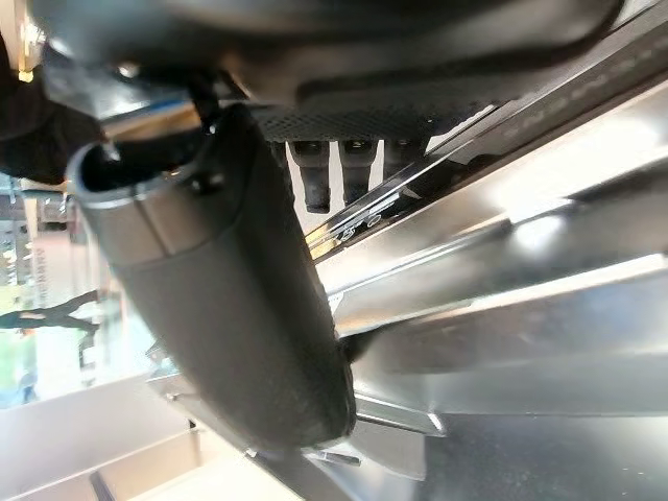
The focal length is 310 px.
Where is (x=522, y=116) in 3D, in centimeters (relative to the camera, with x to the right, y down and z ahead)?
(6.7, -5.0, 11.1)

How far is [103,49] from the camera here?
47 mm

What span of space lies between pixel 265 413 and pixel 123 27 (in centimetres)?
7.8

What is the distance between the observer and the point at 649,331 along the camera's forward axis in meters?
0.10

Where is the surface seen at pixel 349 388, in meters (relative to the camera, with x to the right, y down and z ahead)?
(0.005, 0.039, 0.093)

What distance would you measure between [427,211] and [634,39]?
0.254ft

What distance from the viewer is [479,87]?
0.198 ft

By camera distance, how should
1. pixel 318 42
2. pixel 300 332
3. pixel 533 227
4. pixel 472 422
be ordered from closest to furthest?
pixel 318 42 < pixel 300 332 < pixel 533 227 < pixel 472 422

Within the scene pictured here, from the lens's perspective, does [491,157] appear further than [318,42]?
Yes

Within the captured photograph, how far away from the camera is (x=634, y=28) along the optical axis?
0.09 meters

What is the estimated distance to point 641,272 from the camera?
0.292ft

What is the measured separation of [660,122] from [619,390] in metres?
0.09

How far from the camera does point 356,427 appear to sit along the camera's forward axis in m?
0.17

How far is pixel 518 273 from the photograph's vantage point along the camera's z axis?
0.11m

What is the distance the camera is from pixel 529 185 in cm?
10.4

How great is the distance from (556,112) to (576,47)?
66 mm

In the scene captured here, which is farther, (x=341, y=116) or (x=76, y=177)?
(x=341, y=116)

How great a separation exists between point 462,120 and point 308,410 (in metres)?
0.08

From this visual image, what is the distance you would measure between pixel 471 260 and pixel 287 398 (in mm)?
81

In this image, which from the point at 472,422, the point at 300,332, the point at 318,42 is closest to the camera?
the point at 318,42

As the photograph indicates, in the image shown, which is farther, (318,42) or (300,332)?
(300,332)

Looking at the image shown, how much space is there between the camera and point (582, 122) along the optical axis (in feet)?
0.30

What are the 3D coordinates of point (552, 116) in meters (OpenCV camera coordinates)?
(0.074, -0.047, 0.106)
